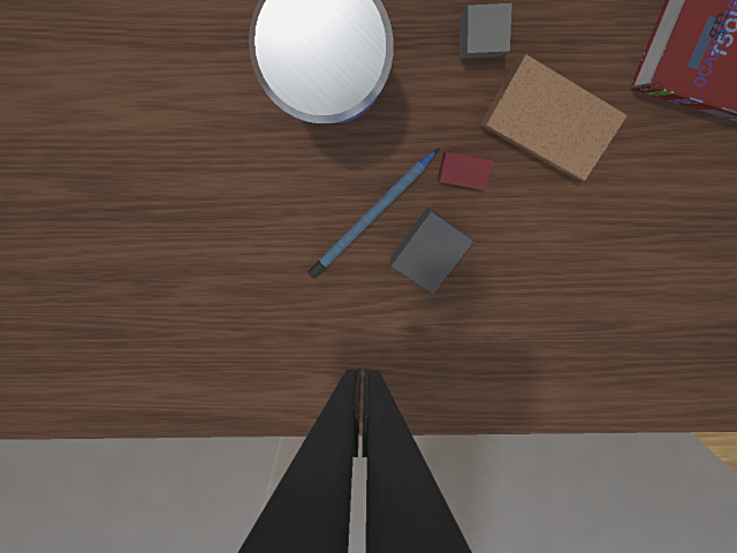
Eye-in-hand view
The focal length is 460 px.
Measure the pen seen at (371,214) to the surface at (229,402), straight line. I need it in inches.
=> 8.6 in
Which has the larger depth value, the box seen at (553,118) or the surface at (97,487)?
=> the surface at (97,487)
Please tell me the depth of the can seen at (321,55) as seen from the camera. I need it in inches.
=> 9.3 in
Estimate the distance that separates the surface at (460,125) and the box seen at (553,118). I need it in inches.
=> 2.6 in
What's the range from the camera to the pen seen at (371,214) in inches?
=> 14.3 in
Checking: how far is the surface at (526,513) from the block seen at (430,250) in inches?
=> 18.7 in
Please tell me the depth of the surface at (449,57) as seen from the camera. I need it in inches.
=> 13.3 in
